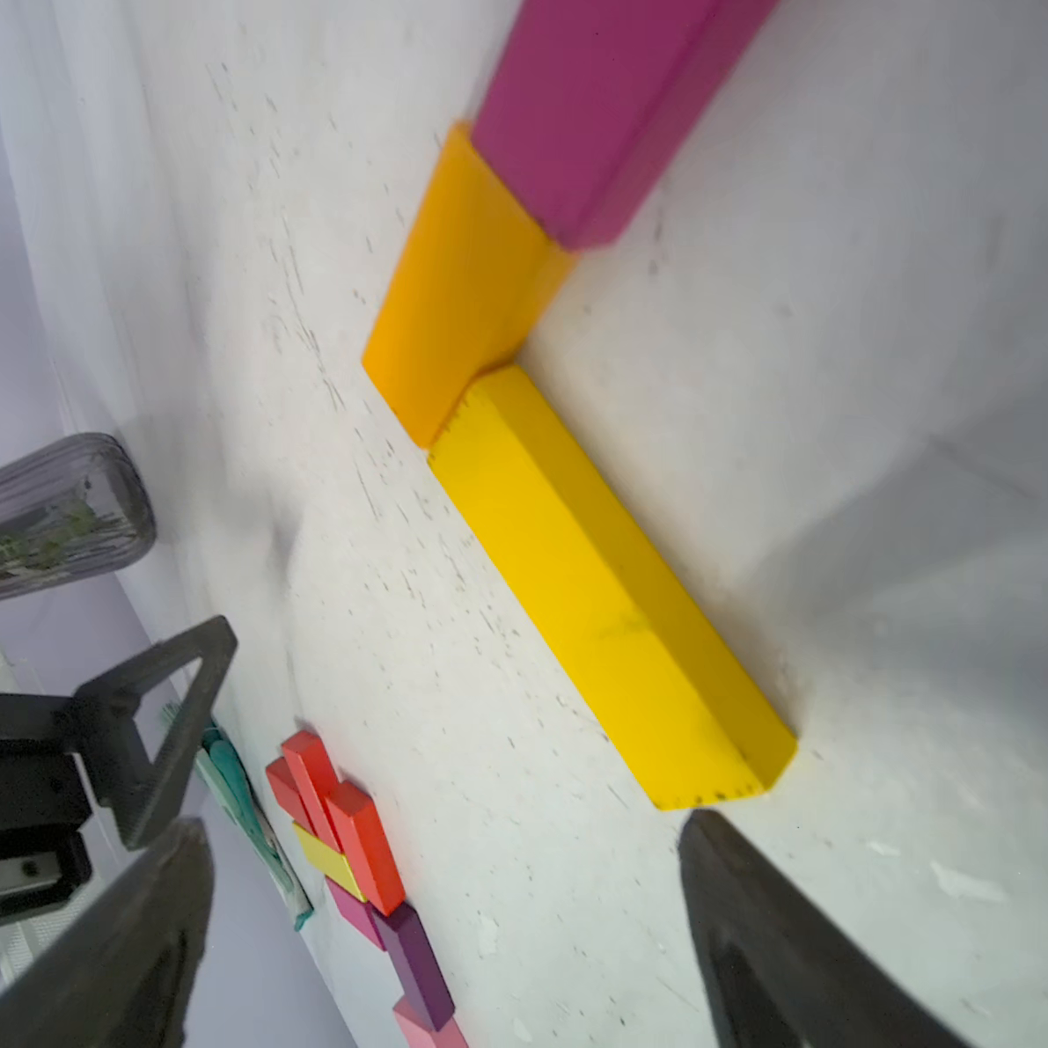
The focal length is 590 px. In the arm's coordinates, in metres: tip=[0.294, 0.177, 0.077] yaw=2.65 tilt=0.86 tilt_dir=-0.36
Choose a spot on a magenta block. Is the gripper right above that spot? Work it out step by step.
Magenta block: at (618, 63)
Where the gripper would land: (621, 686)
Offset right in the picture ≈ -0.019 m
Offset up in the picture ≈ 0.099 m
Picture right, in the arm's axes = (cos(yaw), sin(yaw)) = (cos(2.65), sin(2.65)) = (-0.882, 0.472)
Picture up, in the arm's axes = (-sin(yaw), cos(yaw)) = (-0.472, -0.882)
Move = offset right · picture right + offset up · picture up = -0.019 · (-0.882, 0.472) + 0.099 · (-0.472, -0.882) = (-0.030, -0.096) m
Goal = tip + move = (0.294, 0.177) + (-0.030, -0.096) = (0.264, 0.081) m
Distance to move = √((-0.030)² + (-0.096)²) = 0.101 m
Lined up (within 0.02 m)? 0.101 ≥ 0.02, so no
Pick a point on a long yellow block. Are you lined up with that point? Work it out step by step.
Long yellow block: at (341, 877)
Where the gripper would land: (621, 686)
Offset right in the picture ≈ -0.141 m
Offset up in the picture ≈ -0.266 m
Picture right, in the arm's axes = (cos(yaw), sin(yaw)) = (cos(2.65), sin(2.65)) = (-0.882, 0.472)
Picture up, in the arm's axes = (-sin(yaw), cos(yaw)) = (-0.472, -0.882)
Move = offset right · picture right + offset up · picture up = -0.141 · (-0.882, 0.472) + (-0.266) · (-0.472, -0.882) = (0.250, 0.168) m
Goal = tip + move = (0.294, 0.177) + (0.250, 0.168) = (0.544, 0.345) m
Distance to move = √(0.250² + 0.168²) = 0.301 m
Lined up (within 0.02 m)? 0.301 ≥ 0.02, so no
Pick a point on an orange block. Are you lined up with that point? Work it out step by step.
Orange block: at (354, 811)
Where the gripper would land: (621, 686)
Offset right in the picture ≈ -0.124 m
Offset up in the picture ≈ -0.189 m
Picture right, in the arm's axes = (cos(yaw), sin(yaw)) = (cos(2.65), sin(2.65)) = (-0.882, 0.472)
Picture up, in the arm's axes = (-sin(yaw), cos(yaw)) = (-0.472, -0.882)
Move = offset right · picture right + offset up · picture up = -0.124 · (-0.882, 0.472) + (-0.189) · (-0.472, -0.882) = (0.199, 0.108) m
Goal = tip + move = (0.294, 0.177) + (0.199, 0.108) = (0.493, 0.285) m
Distance to move = √(0.199² + 0.108²) = 0.226 m
Lined up (within 0.02 m)? 0.226 ≥ 0.02, so no
